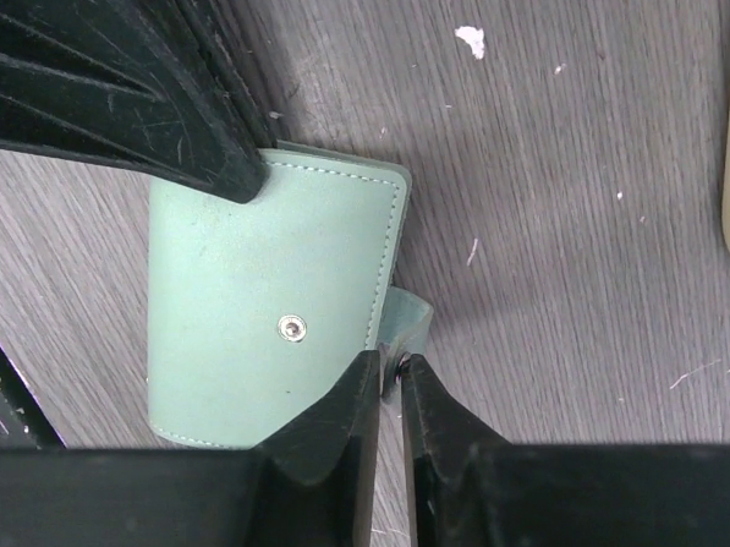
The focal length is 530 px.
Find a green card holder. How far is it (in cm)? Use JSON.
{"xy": [276, 300], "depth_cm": 15.8}
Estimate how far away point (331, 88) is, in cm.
15.9
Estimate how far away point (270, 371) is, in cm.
16.6
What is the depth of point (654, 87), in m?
0.158
